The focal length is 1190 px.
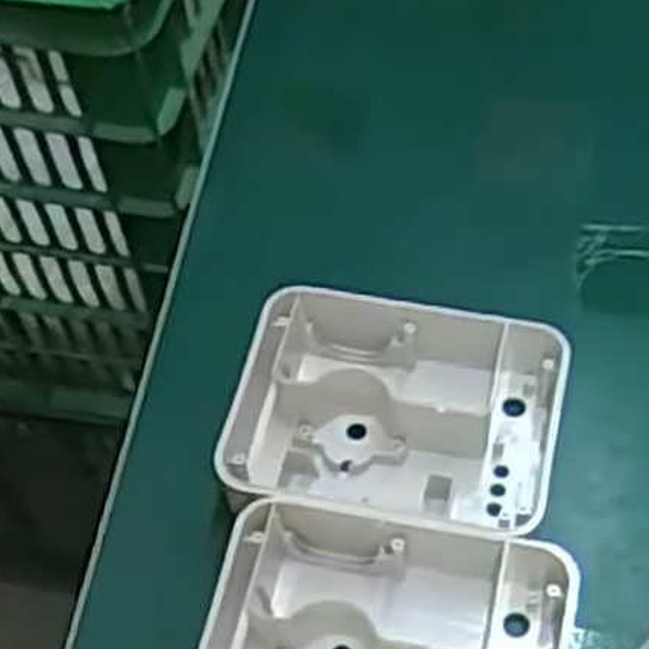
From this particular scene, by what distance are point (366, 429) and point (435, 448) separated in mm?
32

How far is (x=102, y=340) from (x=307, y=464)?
14.98 inches

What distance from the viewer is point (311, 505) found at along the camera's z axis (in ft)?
1.455

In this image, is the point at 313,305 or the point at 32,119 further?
the point at 32,119

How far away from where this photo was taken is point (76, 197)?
0.696 meters

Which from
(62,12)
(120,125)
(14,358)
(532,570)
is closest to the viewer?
(532,570)

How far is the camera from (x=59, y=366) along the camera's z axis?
34.89 inches

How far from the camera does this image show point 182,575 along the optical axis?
52.8 centimetres

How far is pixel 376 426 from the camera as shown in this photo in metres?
0.495

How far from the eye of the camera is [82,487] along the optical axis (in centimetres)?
103.7

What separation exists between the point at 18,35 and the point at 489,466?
0.311m

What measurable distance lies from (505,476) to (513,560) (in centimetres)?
4.5

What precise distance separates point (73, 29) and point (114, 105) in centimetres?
5.2

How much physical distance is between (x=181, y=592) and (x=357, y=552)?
10.8cm

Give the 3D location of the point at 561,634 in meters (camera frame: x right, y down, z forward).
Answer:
(0.085, 0.112, 0.420)

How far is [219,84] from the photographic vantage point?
2.397 feet

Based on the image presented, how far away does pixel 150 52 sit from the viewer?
0.605 m

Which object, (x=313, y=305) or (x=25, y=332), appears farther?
(x=25, y=332)

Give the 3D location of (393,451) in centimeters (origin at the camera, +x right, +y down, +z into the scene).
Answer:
(2.8, 5.2, 48.6)

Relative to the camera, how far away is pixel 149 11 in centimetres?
60.6

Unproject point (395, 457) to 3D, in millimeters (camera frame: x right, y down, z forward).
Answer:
(29, 54, 486)

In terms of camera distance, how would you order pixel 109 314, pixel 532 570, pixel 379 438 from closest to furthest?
1. pixel 532 570
2. pixel 379 438
3. pixel 109 314

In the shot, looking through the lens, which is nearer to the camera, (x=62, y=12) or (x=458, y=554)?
(x=458, y=554)
